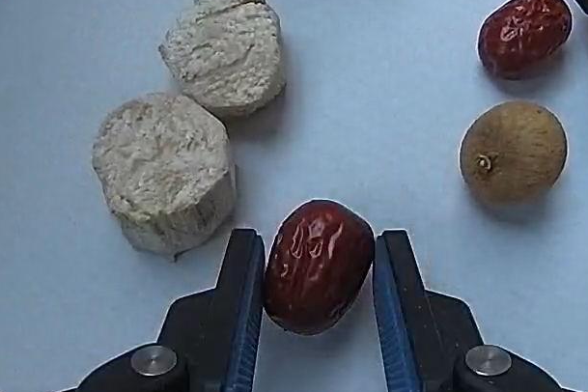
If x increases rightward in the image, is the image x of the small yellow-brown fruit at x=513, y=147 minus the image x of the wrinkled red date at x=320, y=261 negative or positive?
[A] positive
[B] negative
A
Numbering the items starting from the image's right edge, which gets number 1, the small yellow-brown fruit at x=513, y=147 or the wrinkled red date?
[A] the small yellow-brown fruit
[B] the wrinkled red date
A
